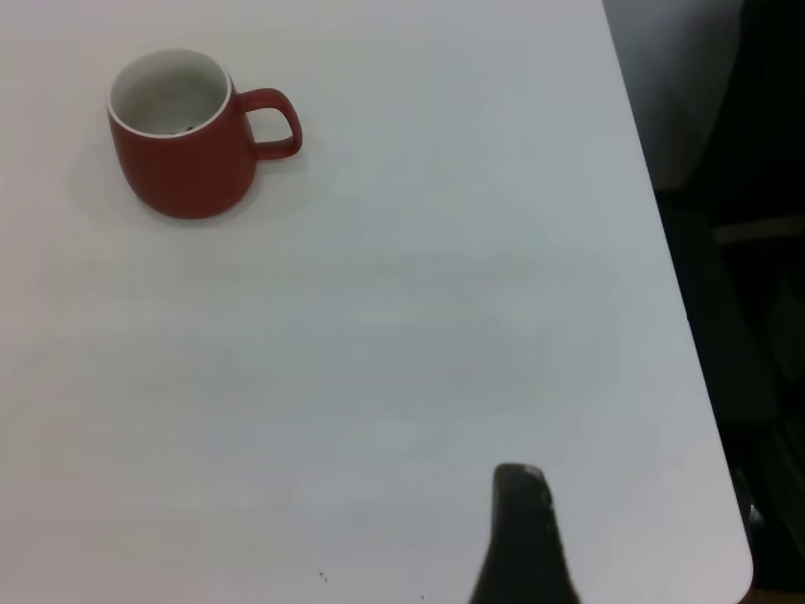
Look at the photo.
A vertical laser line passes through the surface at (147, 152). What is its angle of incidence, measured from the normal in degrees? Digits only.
86
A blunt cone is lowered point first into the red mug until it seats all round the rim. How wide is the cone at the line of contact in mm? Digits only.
80
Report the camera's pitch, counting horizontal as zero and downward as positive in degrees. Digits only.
61
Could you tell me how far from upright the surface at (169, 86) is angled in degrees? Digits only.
5
